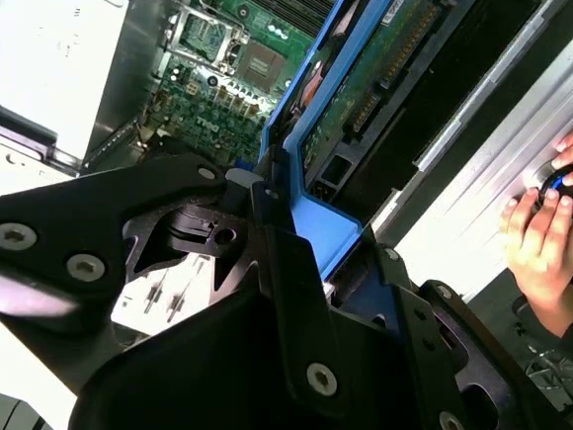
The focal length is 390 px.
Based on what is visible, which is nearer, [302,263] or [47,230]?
[47,230]

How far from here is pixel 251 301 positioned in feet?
0.273

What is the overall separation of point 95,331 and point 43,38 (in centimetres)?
27.4

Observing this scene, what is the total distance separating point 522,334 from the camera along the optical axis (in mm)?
1662

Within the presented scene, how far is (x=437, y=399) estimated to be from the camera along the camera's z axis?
0.244 feet

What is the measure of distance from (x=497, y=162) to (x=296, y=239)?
1.504 feet

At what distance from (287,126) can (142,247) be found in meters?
0.114

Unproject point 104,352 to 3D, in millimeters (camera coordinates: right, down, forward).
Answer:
(-32, 24, 67)

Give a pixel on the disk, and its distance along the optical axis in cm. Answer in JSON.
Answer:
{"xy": [385, 70], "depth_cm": 11.6}

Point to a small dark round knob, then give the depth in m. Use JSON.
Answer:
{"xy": [567, 189], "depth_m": 0.442}

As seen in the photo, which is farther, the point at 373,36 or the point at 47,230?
the point at 373,36

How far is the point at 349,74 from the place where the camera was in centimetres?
13.8

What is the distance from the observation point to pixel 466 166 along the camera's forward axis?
478 millimetres

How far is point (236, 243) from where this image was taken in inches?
4.42

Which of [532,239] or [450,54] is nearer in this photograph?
[450,54]

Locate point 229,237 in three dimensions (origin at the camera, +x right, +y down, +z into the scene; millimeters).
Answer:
(-16, 7, 113)

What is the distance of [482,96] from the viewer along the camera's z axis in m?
0.267

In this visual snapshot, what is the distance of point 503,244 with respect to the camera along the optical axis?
1.664 ft

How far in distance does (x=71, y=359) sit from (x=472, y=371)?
0.095 metres
